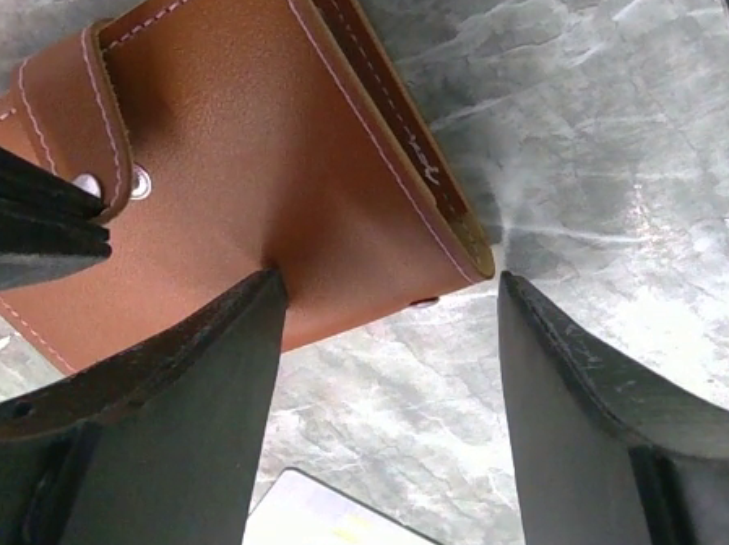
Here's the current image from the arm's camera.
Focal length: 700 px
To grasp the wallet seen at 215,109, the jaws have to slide left.
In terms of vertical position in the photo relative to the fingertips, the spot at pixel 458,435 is further down.
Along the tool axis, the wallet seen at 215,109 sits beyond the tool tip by 1.5 cm.
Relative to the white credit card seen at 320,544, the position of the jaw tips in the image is higher.
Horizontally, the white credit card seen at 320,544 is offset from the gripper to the left.
